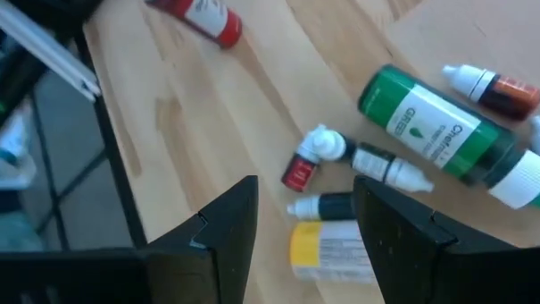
Operator: Is the green bottle located at (457, 139) neither right of the centre nor in the exact middle of the photo?
Robot: no
Operator: If the image were mirrored left to right before planning, on which side, right or left, would the green bottle located at (457, 139) appear?
Robot: left
Operator: If the gripper must move toward the white cap located at (527, 180), should it shift right or left in this view?
Robot: right
